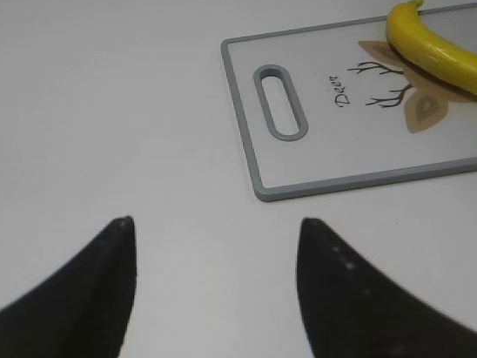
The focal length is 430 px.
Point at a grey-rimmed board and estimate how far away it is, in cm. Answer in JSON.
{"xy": [374, 122], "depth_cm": 42.3}
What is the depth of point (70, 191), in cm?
40.6
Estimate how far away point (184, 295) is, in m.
0.34
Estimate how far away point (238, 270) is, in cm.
34.6
